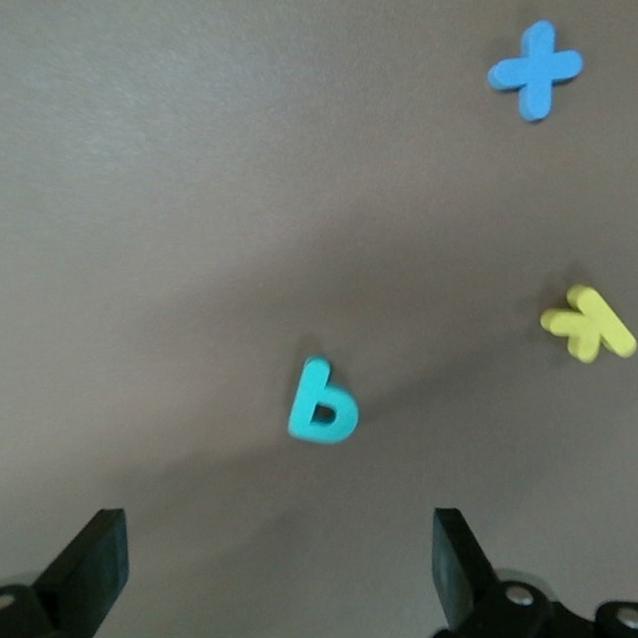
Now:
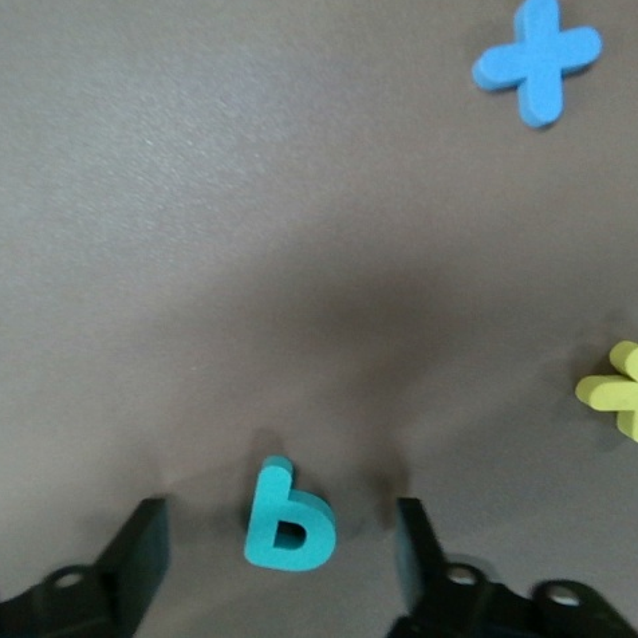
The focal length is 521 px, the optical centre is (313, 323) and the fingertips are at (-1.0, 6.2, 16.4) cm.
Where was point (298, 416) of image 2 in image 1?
[334, 325]
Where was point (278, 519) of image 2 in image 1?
[315, 402]
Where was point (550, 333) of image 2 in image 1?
[525, 276]
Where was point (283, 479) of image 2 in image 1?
[322, 372]
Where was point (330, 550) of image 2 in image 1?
[353, 427]
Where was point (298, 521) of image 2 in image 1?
[330, 404]
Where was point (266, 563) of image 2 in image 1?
[304, 436]
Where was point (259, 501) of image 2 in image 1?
[302, 389]
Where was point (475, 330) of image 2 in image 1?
[471, 271]
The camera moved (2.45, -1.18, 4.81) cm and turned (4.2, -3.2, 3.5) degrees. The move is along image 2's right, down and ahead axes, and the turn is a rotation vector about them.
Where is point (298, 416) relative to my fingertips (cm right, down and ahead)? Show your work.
Same point in image 1: (334, 325)
Lens distortion: small
Without the rotation = (334, 325) rotated by (-4.2, 3.2, -3.5) degrees = (365, 361)
Shift in x = 365 - 298 = 67 px
Pixels from centre = 365 - 313 = 52 px
Depth = (focal length * move right - pixels from centre * move ahead) / shift = (521 * 2.45 - 52 * 4.81) / 67 = (1276.45 - 250.12) / 67 = 1026.33 / 67 = 15.3 cm
Right of the camera = (x - centre x) * depth / focal length = (298 - 313) * 15.3 / 521 = -0.4 cm
Down from the camera = (y - centre y) * depth / focal length = (416 - 323) * 15.3 / 521 = 2.7 cm
From the fingertips = (right, down, depth) - fingertips = (-0.4, 2.7, 15.3) - (-1.0, 6.2, 16.4) = (0.6, -3.5, -1.1) cm
Is that point where the fingertips would close? no
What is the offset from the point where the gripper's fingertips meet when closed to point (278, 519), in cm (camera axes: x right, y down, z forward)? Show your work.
Same point in image 1: (315, 402)
Lens distortion: small
Without the rotation = (315, 402) rotated by (-4.2, 3.2, -3.5) degrees = (350, 441)
Shift in y = 441 - 519 = -78 px
Pixels from centre = 441 - 323 = 118 px
Depth = (focal length * move down - pixels from centre * move ahead) / shift = (521 * (-1.18) - 118 * 4.81) / (-78) = (-614.78 - 567.58) / (-78) = -1182.36 / (-78) = 15.2 cm
Right of the camera = (x - centre x) * depth / focal length = (278 - 313) * 15.2 / 521 = -1.0 cm
Down from the camera = (y - centre y) * depth / focal length = (519 - 323) * 15.2 / 521 = 5.7 cm
From the fingertips = (right, down, depth) - fingertips = (-1.0, 5.7, 15.2) - (-1.0, 6.2, 16.4) = (0.0, -0.5, -1.2) cm
Is that point where the fingertips would close? yes
